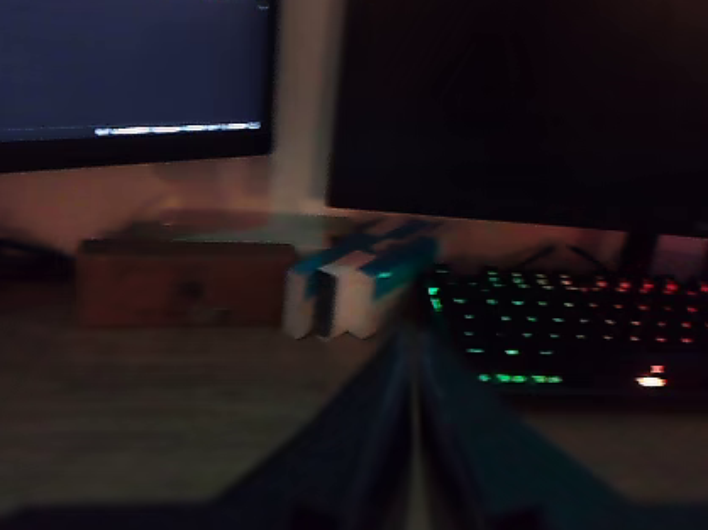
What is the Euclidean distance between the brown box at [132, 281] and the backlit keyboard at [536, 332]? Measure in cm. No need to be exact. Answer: They're about 27 cm apart.
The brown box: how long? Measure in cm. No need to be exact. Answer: I'd put the brown box at 14 cm.
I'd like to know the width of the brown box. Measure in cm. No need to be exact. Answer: Best guess: 6 cm.
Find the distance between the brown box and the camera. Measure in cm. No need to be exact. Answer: About 52 cm.
